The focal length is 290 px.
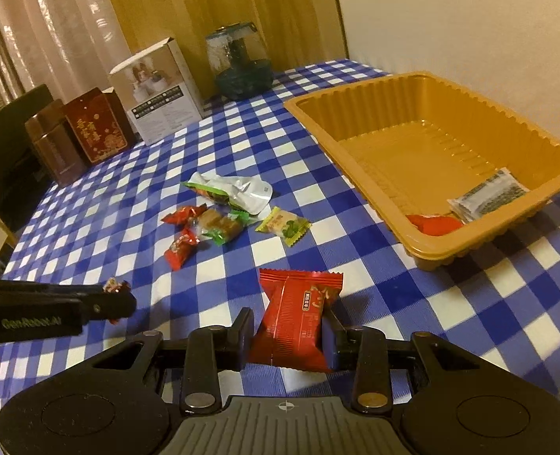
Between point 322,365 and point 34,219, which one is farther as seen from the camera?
point 34,219

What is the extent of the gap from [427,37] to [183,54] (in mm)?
506

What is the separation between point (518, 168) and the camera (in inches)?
8.74

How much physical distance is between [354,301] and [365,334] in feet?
0.371

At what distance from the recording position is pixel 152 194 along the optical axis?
0.391m

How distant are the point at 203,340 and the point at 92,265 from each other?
0.316 meters

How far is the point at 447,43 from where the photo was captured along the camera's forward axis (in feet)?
1.081

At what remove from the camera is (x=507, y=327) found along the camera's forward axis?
14.4 centimetres

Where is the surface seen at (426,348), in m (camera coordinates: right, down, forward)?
(0.043, 0.035, 0.074)

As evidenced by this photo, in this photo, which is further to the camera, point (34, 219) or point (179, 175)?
point (34, 219)

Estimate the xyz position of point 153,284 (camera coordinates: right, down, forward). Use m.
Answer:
(-0.123, 0.054, 0.263)

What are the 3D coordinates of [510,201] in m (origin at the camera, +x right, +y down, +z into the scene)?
(0.191, -0.025, 0.190)

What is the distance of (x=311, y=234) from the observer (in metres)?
0.255

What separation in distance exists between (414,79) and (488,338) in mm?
331

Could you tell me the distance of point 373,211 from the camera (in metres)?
0.255

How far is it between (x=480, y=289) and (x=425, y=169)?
151 mm

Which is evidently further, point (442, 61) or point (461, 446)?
point (442, 61)

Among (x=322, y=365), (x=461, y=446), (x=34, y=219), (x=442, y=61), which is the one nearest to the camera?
(x=461, y=446)

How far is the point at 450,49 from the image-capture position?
0.331m

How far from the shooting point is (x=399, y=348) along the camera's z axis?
0.265 ft

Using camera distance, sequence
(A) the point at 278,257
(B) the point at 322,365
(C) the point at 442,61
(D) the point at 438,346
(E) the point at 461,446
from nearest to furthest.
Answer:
(E) the point at 461,446 → (D) the point at 438,346 → (B) the point at 322,365 → (A) the point at 278,257 → (C) the point at 442,61

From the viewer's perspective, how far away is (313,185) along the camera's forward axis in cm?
30.5

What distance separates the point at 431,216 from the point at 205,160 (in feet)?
1.080
